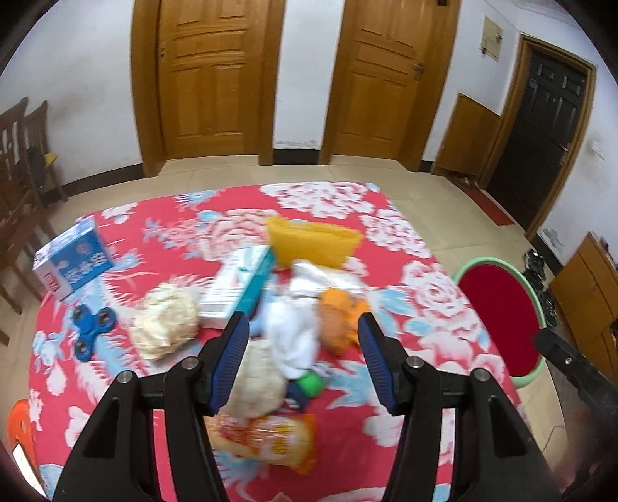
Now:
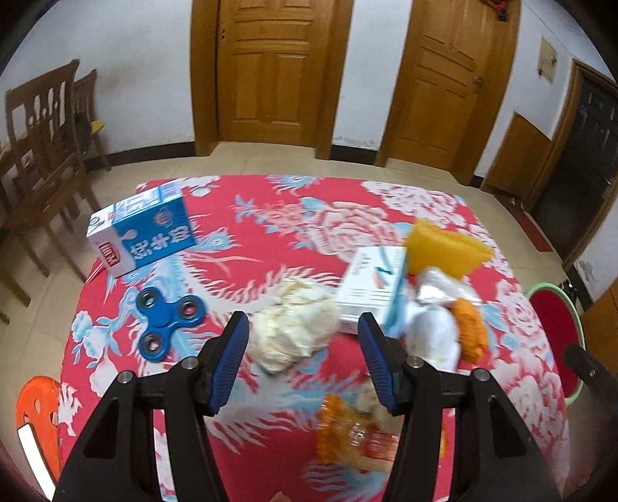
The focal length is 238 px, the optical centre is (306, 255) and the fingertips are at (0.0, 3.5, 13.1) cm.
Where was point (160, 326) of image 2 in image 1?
[85, 333]
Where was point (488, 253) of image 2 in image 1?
[355, 238]
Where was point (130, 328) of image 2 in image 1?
[69, 338]
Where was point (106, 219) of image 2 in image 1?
[46, 254]
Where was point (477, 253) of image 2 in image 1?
[339, 240]
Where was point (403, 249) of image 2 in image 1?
[266, 247]
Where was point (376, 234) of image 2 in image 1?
[262, 235]
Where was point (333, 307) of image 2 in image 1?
[184, 305]
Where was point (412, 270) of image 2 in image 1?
[284, 265]
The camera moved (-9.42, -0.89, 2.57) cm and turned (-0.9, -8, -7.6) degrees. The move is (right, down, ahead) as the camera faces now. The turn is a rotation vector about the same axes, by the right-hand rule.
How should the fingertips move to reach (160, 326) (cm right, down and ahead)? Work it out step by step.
Same point in image 1: (85, 333)
Lens distortion: too large to triangulate
Estimated depth ≈ 16.2 cm
Right of the camera ≈ -11.9 cm
Down from the camera ≈ 5.8 cm
From the fingertips = (right, down, depth) - fingertips = (-11.9, 5.8, 16.2) - (0.0, 3.5, 13.1) = (-11.9, 2.3, 3.1) cm
Between the fingers? no
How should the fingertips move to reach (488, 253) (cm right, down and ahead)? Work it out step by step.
Same point in image 1: (355, 238)
Lens distortion: too large to triangulate
Estimated depth ≈ 16.7 cm
Right of the camera ≈ 16.3 cm
Down from the camera ≈ -0.2 cm
From the fingertips = (right, down, depth) - fingertips = (16.3, -0.2, 16.7) - (0.0, 3.5, 13.1) = (16.3, -3.7, 3.6) cm
Between the fingers? no
